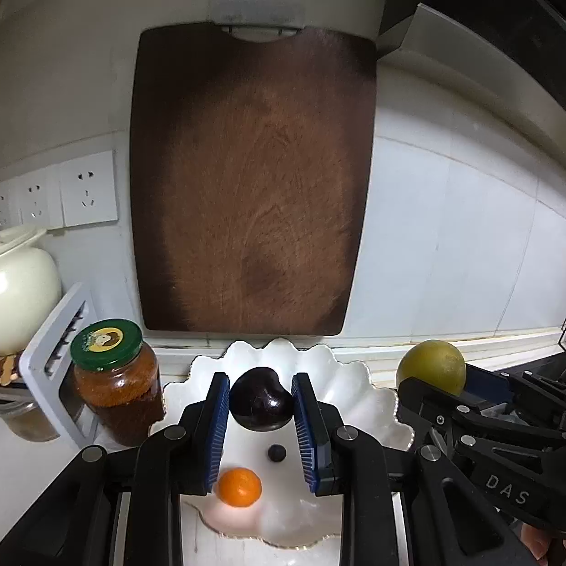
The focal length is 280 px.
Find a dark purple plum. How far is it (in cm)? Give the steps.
Position in the image: (261, 399)
Edges: (241, 375), (277, 429)
Size in pixels = sqrt((277 - 241)^2 + (429 - 375)^2) = 65 px
Real size ≈ 2.8 cm
Depth = focal length * real size / size in pixels = 280 * 2.8 / 65 = 12.1 cm
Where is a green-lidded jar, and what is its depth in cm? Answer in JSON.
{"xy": [115, 380], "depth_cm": 24.4}
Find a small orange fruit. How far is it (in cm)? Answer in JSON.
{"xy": [240, 487], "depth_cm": 23.0}
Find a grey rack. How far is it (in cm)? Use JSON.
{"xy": [53, 360], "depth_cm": 24.1}
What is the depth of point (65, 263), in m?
0.328
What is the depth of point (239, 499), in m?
0.223
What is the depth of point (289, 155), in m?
0.259
